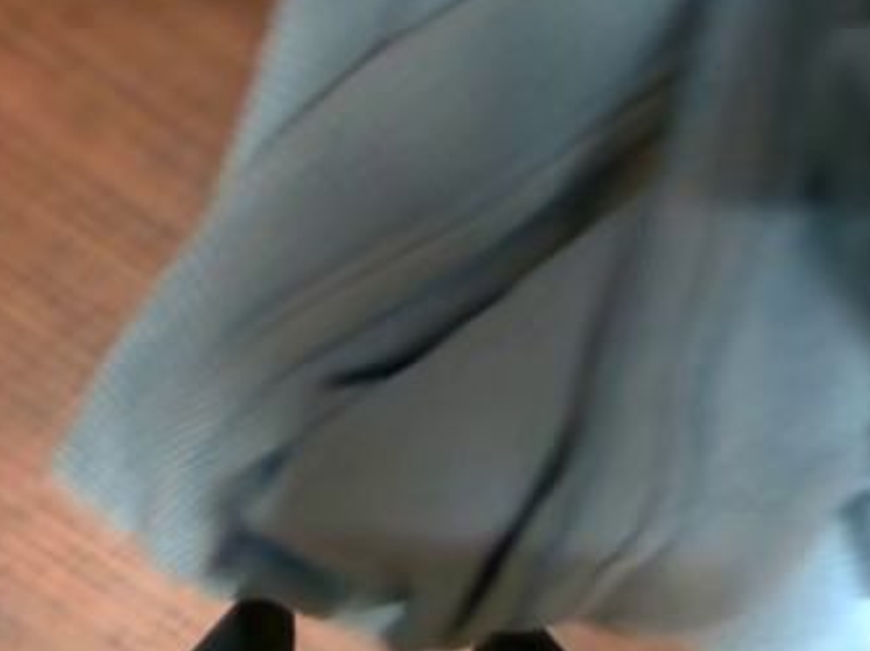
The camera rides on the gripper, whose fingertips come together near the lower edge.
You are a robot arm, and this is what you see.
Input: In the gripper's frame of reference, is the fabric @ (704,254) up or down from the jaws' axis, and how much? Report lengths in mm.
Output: 41 mm up
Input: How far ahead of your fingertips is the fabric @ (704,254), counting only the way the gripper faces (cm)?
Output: 1.1 cm
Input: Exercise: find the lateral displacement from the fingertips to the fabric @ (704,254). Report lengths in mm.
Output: 33 mm to the right
